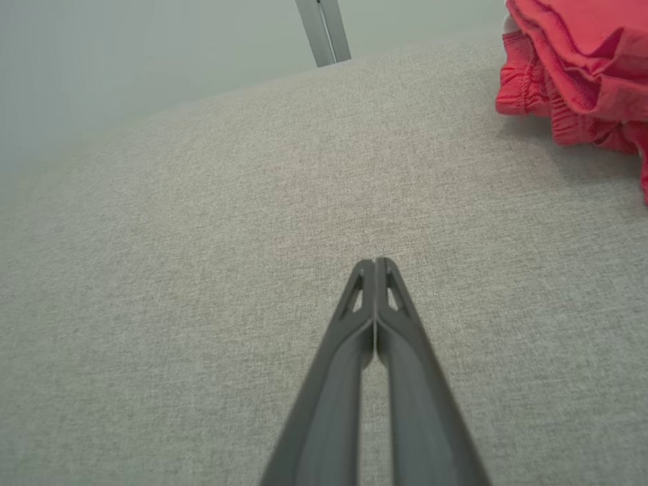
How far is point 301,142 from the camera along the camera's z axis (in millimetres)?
260

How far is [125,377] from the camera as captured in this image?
176mm

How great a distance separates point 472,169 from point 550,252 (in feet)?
0.222

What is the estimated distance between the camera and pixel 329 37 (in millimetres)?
627

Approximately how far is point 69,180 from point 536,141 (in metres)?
0.414

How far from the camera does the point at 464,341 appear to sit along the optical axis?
0.134m

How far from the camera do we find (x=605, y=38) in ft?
0.423

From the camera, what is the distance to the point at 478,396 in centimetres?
12.1

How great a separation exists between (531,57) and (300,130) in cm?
17.1

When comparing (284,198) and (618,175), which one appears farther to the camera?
(284,198)

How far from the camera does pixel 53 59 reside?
65.3 centimetres

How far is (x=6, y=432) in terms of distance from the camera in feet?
0.593

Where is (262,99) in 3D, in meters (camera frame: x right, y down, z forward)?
(-0.063, -0.147, 0.347)

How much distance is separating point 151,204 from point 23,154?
2.595 ft

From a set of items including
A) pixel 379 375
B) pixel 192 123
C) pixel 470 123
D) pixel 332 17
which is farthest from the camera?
pixel 332 17

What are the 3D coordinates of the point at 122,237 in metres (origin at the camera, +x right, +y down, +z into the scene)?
(-0.143, -0.004, 0.250)

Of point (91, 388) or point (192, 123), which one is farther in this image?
point (192, 123)

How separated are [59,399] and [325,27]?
66.3cm

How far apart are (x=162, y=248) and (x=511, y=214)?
0.213 meters

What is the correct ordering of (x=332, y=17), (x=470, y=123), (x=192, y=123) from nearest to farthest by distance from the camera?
(x=470, y=123) < (x=192, y=123) < (x=332, y=17)

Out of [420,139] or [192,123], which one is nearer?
[420,139]

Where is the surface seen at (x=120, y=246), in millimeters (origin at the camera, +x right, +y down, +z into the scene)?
(-141, 2, 244)

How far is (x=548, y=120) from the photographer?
0.644 ft
